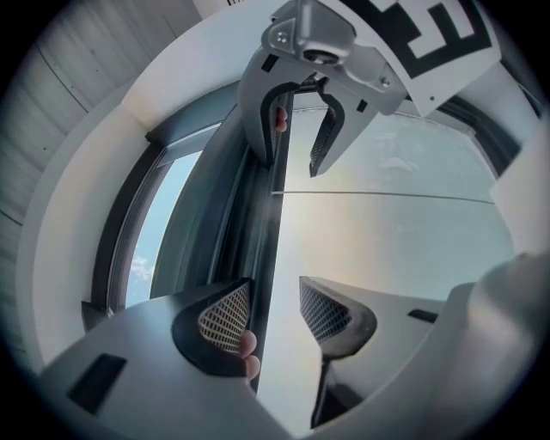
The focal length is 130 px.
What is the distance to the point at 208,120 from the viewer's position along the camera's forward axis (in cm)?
40.8

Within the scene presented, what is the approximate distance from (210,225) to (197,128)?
1.923 ft

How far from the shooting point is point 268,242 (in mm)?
119

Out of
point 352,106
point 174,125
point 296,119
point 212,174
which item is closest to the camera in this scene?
point 352,106

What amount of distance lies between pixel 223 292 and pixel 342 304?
7.1 cm

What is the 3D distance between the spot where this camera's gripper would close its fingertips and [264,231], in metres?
0.046

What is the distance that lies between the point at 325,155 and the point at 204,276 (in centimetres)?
15.9

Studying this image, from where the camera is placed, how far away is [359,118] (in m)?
0.079

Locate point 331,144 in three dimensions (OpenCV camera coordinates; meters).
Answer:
(0.051, -0.069, 0.107)

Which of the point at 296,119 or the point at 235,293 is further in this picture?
the point at 296,119

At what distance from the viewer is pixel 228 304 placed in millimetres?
70

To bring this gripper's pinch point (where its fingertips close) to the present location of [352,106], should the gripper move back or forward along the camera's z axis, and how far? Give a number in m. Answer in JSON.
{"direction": "back", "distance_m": 0.038}

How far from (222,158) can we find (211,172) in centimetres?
1.8

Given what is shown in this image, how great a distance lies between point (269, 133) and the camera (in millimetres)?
104

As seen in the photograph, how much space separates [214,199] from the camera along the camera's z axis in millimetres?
109

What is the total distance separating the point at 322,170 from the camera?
0.135 metres

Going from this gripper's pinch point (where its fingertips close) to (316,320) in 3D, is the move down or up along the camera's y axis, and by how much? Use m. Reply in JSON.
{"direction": "down", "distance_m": 0.022}

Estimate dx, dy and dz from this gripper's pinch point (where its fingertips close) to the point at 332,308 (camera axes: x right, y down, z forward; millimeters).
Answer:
(24, -1, -47)

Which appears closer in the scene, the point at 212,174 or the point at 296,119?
the point at 212,174

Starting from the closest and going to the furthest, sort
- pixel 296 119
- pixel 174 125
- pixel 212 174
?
1. pixel 212 174
2. pixel 296 119
3. pixel 174 125

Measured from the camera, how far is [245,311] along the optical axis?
3.58 inches

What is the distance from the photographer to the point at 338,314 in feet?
0.188

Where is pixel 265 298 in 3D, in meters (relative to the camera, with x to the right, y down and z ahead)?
(-0.010, 0.074, 0.107)

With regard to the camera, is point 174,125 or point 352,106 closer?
point 352,106

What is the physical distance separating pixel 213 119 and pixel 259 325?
24.18 inches

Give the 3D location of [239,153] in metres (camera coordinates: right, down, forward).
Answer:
(-0.040, -0.070, 0.129)

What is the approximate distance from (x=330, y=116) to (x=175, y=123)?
0.675 m
